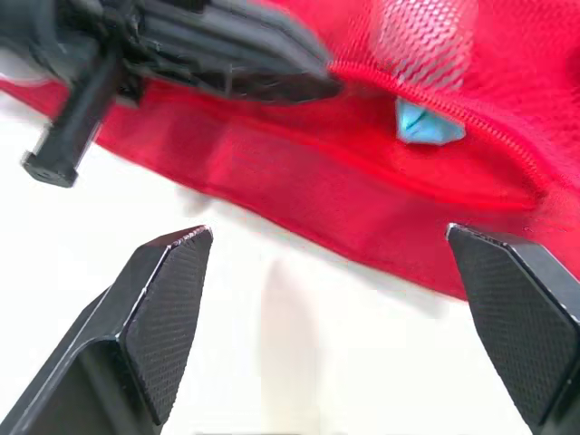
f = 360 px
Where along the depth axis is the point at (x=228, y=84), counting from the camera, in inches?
~5 inches
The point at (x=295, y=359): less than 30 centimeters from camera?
Yep
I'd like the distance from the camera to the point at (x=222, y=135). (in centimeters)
~16 centimeters
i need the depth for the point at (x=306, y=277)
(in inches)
~5 inches
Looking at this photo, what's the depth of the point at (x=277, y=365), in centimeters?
~12 centimeters
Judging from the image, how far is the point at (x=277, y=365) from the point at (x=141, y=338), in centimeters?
~7 centimeters
